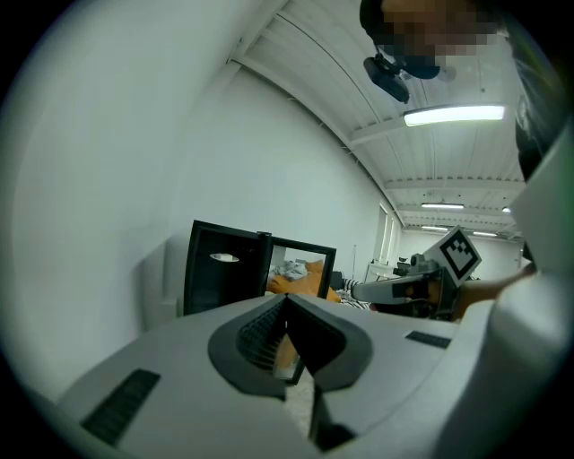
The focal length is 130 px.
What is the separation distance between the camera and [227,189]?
3.396 ft

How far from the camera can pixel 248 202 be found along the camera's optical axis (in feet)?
3.80

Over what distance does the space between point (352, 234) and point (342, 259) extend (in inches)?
19.47

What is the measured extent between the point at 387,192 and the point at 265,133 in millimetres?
3450

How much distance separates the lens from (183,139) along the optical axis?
0.76 meters

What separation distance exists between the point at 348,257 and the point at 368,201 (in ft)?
4.33

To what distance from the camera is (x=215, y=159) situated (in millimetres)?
949

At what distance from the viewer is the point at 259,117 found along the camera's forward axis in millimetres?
1130

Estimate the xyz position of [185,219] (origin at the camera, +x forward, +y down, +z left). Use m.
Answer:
(0.849, -0.072, 0.741)

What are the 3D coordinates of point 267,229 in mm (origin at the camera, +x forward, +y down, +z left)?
(1290, 0, 187)

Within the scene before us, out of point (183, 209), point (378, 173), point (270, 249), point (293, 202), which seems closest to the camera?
point (270, 249)

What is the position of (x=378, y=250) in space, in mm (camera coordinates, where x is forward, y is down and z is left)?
(3261, 585, -2466)

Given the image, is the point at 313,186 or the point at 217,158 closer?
the point at 217,158

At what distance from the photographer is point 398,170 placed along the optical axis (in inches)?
90.45

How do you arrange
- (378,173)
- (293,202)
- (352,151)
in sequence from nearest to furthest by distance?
(293,202)
(352,151)
(378,173)

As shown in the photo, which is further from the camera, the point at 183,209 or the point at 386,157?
the point at 386,157

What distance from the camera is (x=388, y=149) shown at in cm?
184.7

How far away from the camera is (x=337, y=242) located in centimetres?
200.8

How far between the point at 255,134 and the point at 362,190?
7.315ft

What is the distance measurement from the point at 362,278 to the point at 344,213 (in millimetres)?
1739

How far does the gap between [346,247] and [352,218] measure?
53.7cm

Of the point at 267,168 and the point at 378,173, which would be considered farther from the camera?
the point at 378,173

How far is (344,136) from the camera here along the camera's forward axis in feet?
5.66

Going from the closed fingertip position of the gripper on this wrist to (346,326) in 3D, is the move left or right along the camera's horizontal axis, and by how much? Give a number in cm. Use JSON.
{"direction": "right", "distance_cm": 2.1}

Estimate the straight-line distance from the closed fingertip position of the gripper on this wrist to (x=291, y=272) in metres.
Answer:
0.63

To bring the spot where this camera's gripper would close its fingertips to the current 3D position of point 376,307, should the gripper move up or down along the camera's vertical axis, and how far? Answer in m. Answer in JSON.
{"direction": "down", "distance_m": 0.067}

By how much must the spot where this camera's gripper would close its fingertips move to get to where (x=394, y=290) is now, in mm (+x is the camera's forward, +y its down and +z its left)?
(31, 28, -132)
